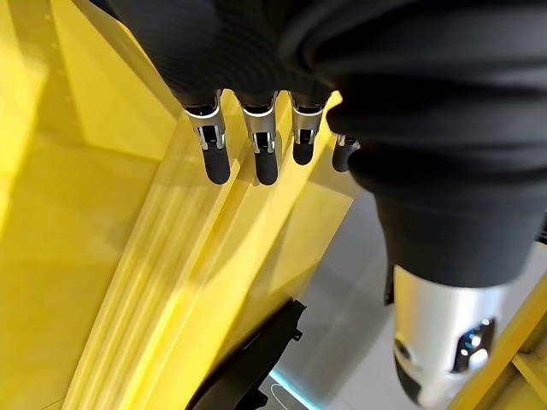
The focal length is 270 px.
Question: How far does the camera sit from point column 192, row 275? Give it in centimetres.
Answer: 16.8

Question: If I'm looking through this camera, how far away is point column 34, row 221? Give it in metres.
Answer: 0.267

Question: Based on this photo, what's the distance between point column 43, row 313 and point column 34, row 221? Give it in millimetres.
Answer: 129

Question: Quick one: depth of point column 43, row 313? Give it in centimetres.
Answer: 32.0

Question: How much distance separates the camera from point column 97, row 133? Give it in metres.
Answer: 0.277

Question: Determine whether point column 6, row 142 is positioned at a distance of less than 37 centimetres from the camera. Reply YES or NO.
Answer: YES

